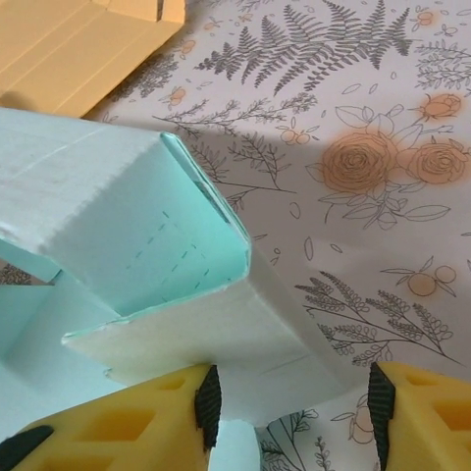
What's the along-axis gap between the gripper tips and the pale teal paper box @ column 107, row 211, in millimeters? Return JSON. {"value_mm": 6}
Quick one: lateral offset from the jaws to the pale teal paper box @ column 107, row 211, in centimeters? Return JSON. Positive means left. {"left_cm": 4.0}
